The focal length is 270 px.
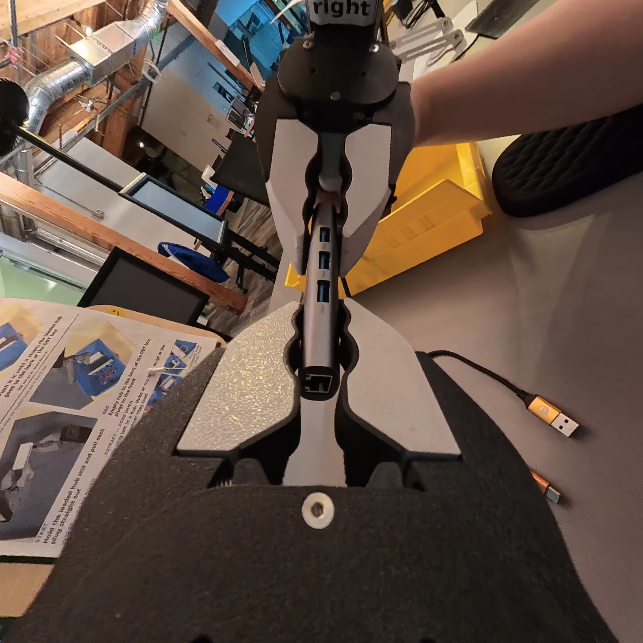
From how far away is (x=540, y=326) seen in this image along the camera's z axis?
239 mm

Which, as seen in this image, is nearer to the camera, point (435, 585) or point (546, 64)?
point (435, 585)

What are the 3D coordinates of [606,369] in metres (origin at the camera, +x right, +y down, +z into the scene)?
(0.207, 0.035, 0.195)

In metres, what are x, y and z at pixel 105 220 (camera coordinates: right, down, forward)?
(-3.512, -1.635, 4.383)

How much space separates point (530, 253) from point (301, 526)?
32.9cm

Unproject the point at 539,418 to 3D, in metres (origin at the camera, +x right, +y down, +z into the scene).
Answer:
(0.171, 0.077, 0.212)

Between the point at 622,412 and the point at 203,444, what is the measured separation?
0.260 meters

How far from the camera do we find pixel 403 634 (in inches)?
1.46

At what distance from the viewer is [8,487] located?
0.960 feet

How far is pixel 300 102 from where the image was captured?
0.159 metres

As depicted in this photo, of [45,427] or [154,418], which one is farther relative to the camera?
[45,427]

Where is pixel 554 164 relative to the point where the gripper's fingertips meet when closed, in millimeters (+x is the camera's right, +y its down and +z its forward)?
(236, -150, 128)

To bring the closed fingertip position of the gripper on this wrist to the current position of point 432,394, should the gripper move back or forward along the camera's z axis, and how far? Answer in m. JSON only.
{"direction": "back", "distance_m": 0.066}

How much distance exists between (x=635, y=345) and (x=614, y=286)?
51mm

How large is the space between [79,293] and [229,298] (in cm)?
210.6

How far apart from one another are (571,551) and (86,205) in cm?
601.3

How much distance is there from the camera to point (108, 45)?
3.617 meters

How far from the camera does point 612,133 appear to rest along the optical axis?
0.799 ft

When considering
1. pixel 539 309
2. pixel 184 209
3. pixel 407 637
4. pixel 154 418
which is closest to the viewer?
pixel 407 637

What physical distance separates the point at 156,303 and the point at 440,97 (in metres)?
0.942

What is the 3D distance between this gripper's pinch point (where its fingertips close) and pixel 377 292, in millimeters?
299

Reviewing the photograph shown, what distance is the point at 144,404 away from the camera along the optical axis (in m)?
0.373

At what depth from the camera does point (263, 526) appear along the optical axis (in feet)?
0.154

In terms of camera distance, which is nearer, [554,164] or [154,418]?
[154,418]

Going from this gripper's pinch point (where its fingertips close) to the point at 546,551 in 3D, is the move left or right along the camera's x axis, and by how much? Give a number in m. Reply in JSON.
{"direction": "right", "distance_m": 0.041}

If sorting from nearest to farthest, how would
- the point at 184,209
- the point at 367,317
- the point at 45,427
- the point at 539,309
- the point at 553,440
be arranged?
the point at 367,317 < the point at 553,440 < the point at 539,309 < the point at 45,427 < the point at 184,209

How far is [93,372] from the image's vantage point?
1.211ft
